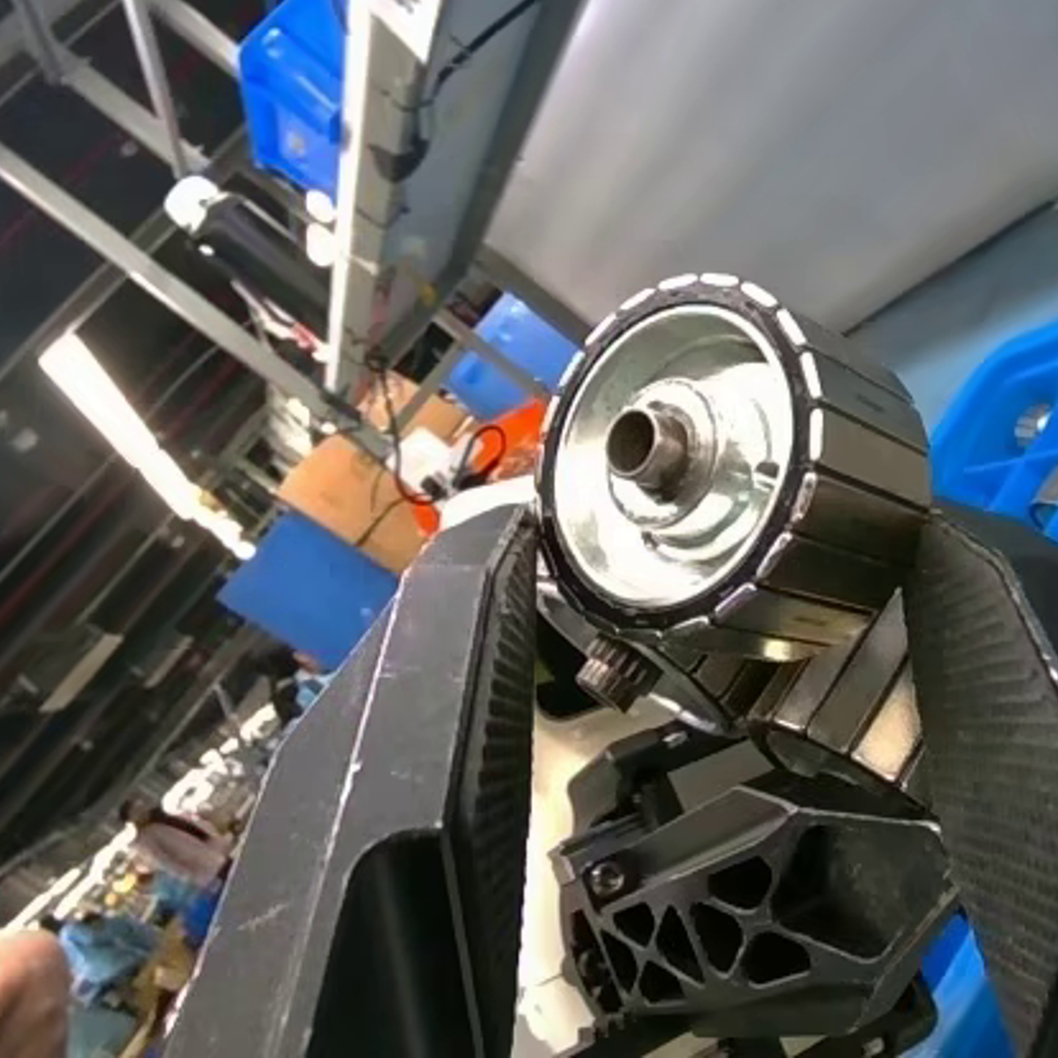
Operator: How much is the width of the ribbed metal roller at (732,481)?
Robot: roughly 4.3 centimetres
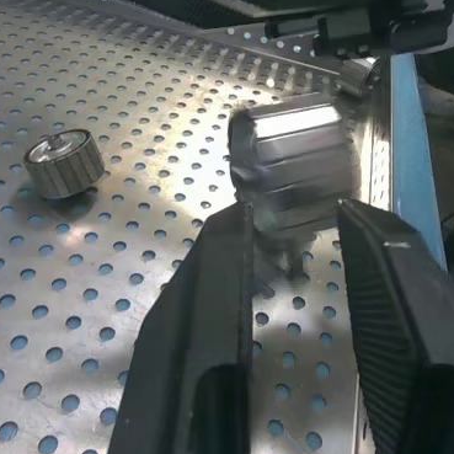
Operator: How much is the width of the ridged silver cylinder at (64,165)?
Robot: roughly 3.3 centimetres
